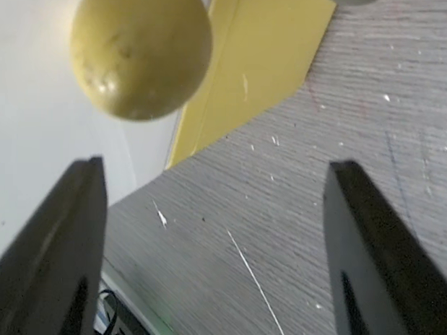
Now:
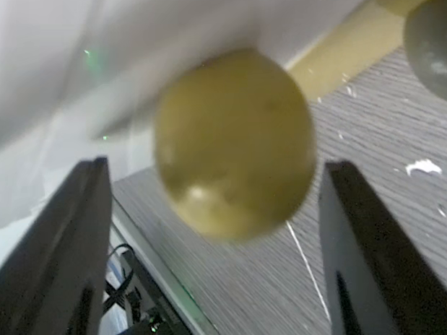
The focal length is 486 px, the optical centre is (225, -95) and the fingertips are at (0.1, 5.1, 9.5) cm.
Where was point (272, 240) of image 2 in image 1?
[229, 270]
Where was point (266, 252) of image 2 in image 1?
[226, 281]
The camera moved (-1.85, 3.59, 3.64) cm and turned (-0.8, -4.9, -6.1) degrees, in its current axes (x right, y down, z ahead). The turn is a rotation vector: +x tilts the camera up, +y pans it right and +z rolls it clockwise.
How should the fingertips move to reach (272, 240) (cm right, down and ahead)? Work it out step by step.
In image 1: (229, 270)
Lens distortion: small, but non-square pixels can throw off triangulation
Depth by eye: about 27.0 cm
Right of the camera: about 2.6 cm
Down from the camera: about 17.3 cm
From the fingertips = (right, down, depth) - fingertips = (2.6, 17.3, 27.0) - (0.1, 5.1, 9.5) = (2.5, 12.2, 17.5) cm
Between the fingers? no
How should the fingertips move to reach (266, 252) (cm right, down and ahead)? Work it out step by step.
In image 1: (226, 281)
Lens distortion: small, but non-square pixels can throw off triangulation
Depth by eye: about 27.7 cm
Right of the camera: about 2.3 cm
Down from the camera: about 18.4 cm
From the fingertips = (right, down, depth) - fingertips = (2.3, 18.4, 27.7) - (0.1, 5.1, 9.5) = (2.2, 13.3, 18.2) cm
Between the fingers? no
